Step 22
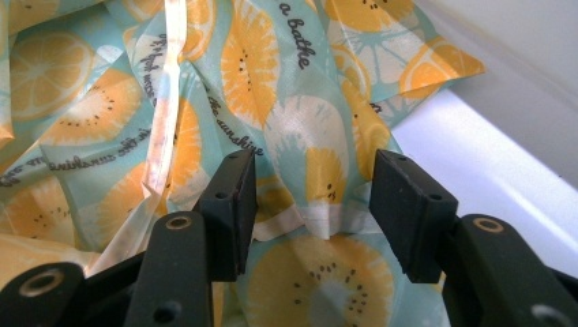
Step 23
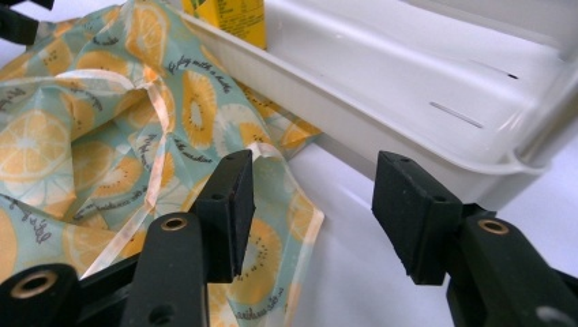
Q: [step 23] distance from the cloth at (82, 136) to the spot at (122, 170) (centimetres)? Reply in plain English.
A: distance from the cloth at (82, 136) to the spot at (122, 170) is roughly 6.1 cm
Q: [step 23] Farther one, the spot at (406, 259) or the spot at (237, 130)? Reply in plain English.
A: Looking at the spot at (406, 259) and the spot at (237, 130), the one further back is the spot at (237, 130).
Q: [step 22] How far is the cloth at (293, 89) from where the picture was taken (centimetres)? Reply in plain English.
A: The camera sees the cloth at (293, 89) at a depth of 9.0 cm.
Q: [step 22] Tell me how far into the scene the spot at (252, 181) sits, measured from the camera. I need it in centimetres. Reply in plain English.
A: The z-distance from the camera to the spot at (252, 181) is 8.7 cm.
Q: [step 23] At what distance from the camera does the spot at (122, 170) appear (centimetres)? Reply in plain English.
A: Seen from the camera, the spot at (122, 170) lies at a depth of 21.4 cm.
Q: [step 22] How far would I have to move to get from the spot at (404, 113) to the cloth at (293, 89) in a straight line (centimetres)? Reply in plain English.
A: Measured point to point, the spot at (404, 113) and the cloth at (293, 89) are 5.2 cm apart.
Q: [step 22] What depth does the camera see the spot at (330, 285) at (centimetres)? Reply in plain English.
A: The spot at (330, 285) appears at a camera distance of 8.7 cm.
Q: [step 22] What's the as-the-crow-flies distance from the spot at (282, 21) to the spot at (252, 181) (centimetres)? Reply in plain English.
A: Measured in 3D, the distance from the spot at (282, 21) to the spot at (252, 181) is 5.1 cm.
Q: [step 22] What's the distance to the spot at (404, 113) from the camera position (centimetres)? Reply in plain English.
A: The spot at (404, 113) sits 11.7 cm from the camera.
